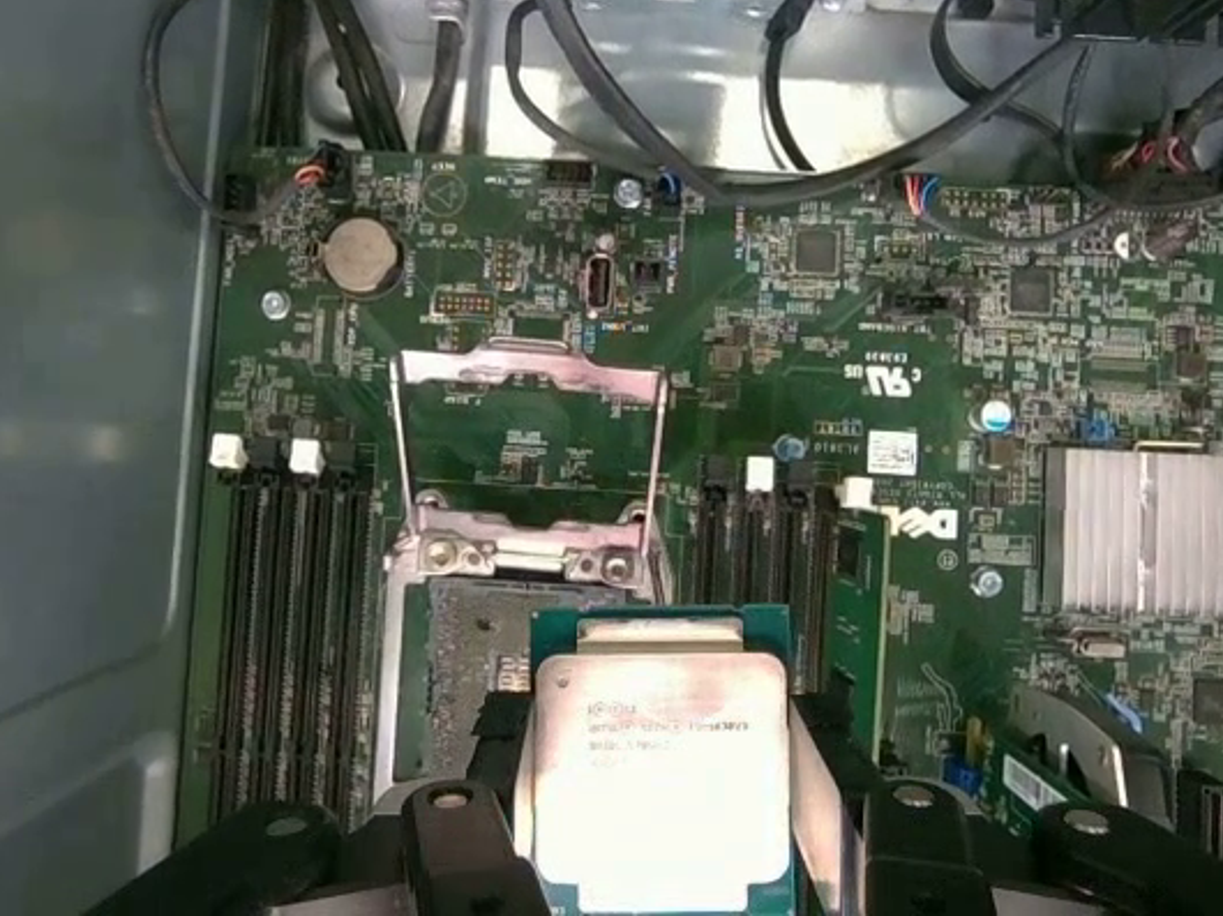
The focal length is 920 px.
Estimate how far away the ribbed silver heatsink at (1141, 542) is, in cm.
23.7
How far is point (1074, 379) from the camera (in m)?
0.244
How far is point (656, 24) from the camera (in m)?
0.268
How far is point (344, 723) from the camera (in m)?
0.241
